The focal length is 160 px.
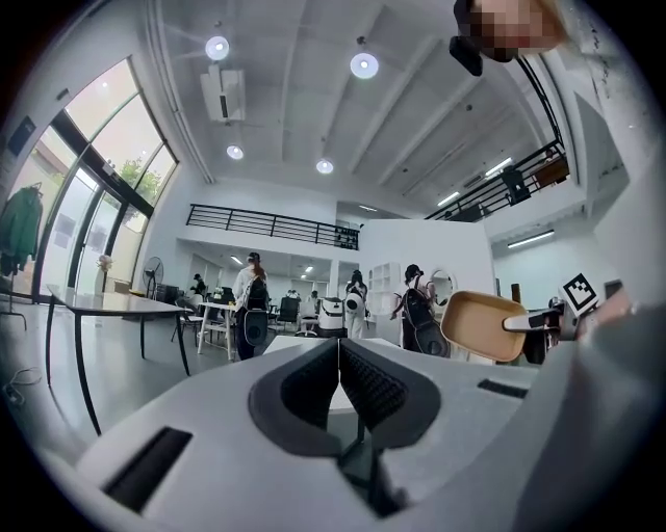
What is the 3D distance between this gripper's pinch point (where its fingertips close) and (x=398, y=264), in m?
3.39

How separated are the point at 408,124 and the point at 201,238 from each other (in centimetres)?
739.1

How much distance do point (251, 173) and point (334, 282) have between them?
4895 mm

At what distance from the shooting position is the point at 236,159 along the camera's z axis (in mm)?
4623

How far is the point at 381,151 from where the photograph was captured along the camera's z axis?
192.96 inches

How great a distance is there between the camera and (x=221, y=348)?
202.6 cm

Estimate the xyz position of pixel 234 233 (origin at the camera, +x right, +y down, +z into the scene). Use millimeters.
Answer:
(-3078, -907, 4235)

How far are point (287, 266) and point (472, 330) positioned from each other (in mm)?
6338

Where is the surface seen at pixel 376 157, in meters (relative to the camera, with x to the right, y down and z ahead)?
(1.497, -3.997, 5.180)

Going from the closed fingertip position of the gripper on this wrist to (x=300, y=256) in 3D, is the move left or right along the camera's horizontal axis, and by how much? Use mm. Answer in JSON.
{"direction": "left", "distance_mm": 1126}

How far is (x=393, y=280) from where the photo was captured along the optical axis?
313.4 centimetres

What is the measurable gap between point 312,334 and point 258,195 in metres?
4.71

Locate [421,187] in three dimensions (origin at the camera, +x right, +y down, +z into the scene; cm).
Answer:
(381.9, -338.8, 612.6)

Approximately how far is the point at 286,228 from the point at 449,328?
16.719ft

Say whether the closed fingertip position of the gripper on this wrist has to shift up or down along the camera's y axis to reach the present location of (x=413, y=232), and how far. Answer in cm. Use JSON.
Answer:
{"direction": "up", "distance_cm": 67.5}

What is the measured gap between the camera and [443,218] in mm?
4185

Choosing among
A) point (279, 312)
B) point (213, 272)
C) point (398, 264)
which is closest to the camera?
point (398, 264)

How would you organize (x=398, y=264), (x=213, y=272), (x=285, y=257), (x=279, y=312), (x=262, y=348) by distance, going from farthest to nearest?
1. (x=213, y=272)
2. (x=285, y=257)
3. (x=279, y=312)
4. (x=398, y=264)
5. (x=262, y=348)

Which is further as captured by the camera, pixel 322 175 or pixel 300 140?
pixel 322 175

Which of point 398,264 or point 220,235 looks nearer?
point 398,264

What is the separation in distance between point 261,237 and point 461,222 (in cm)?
483.5

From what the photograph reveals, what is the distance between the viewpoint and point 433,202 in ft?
22.34

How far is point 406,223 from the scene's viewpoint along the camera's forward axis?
3.16 meters

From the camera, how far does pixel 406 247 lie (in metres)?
3.10

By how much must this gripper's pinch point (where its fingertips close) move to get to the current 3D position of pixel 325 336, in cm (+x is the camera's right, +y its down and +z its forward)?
(-27.8, 171.6, 347.4)

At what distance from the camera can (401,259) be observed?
3219 millimetres
